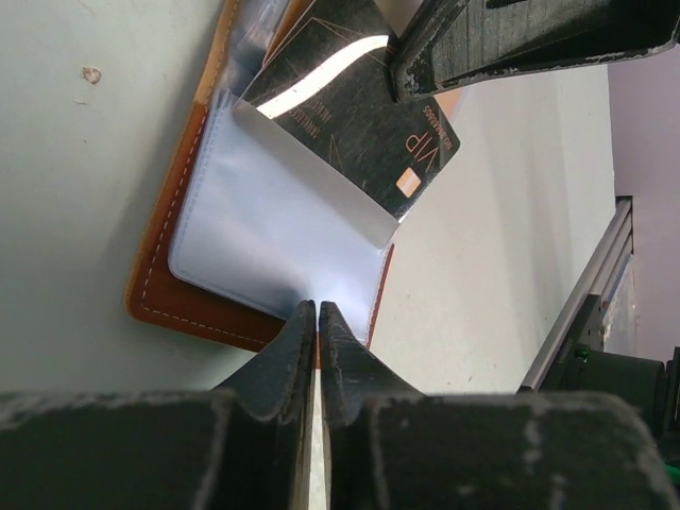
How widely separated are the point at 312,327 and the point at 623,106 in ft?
1.911

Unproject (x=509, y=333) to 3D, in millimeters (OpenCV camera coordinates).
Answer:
(112, 52, 306)

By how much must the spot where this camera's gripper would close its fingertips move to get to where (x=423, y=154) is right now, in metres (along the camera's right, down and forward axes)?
(0.039, -0.056, 0.023)

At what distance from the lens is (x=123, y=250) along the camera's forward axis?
11.1 cm

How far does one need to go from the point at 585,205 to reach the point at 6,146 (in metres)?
0.456

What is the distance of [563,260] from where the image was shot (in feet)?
1.275

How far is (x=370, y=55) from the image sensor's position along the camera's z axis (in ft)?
0.475

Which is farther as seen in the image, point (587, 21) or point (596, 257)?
point (596, 257)

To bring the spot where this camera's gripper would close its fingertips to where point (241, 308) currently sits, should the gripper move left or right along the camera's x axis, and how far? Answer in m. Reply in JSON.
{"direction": "left", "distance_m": 0.021}

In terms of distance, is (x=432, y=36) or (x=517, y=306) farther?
(x=517, y=306)

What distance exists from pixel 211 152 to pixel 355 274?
71 millimetres

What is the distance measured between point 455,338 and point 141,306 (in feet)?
0.583

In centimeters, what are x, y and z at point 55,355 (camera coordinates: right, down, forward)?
(-6.4, 2.3, 10.0)

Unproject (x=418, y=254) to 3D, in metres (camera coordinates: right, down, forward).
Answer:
(0.036, 0.000, 0.215)

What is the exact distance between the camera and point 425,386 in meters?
0.226

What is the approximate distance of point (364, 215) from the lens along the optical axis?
6.47 inches

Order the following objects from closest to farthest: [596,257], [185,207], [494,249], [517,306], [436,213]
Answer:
[185,207] < [436,213] < [494,249] < [517,306] < [596,257]

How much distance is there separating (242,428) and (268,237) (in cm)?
10.1

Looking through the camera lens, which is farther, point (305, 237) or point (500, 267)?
point (500, 267)

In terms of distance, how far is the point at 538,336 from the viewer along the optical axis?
0.347 meters

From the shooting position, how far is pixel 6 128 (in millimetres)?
92

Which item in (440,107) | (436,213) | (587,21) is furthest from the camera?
(436,213)

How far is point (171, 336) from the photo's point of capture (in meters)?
0.121

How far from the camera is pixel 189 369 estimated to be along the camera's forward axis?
126 millimetres

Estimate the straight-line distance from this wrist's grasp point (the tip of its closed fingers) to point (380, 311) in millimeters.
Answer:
52

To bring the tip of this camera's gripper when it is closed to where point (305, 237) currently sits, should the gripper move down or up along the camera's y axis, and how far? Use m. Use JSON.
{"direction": "up", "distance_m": 0.024}

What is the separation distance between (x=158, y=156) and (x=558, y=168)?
337 millimetres
